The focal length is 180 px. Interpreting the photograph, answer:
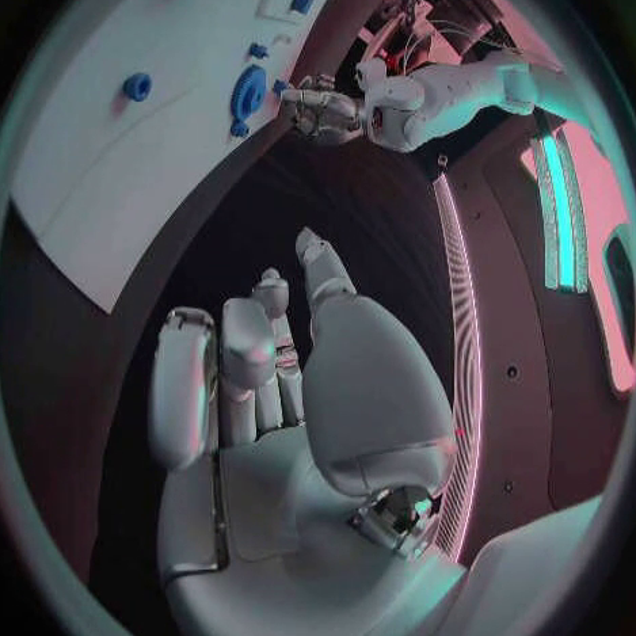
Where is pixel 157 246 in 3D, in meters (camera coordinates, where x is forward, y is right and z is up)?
(0.167, -0.199, 0.072)

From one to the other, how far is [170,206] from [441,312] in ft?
5.737

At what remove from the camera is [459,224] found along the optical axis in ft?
5.576

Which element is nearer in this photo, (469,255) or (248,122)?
(248,122)

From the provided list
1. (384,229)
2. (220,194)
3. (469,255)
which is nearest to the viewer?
(220,194)

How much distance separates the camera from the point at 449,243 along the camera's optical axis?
1736mm

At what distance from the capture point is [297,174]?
87.9 cm

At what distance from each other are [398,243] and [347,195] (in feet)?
1.527

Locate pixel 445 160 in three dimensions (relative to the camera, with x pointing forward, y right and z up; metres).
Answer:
(2.022, 1.996, 1.948)

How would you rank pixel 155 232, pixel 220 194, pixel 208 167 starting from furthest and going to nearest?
1. pixel 220 194
2. pixel 208 167
3. pixel 155 232

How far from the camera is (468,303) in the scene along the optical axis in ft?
4.544

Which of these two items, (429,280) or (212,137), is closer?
(212,137)

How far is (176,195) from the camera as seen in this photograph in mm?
150

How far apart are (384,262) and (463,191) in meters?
1.946

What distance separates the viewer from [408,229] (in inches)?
53.60

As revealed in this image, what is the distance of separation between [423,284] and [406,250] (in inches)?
10.36

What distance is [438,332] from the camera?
1289mm

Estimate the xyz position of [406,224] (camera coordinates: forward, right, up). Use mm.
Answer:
(1359, 744, 629)

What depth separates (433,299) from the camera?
4.396ft

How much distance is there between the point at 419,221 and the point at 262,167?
4.875ft

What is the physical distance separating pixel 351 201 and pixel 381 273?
40.8cm

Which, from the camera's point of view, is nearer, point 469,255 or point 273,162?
point 273,162

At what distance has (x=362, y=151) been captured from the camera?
1306 millimetres
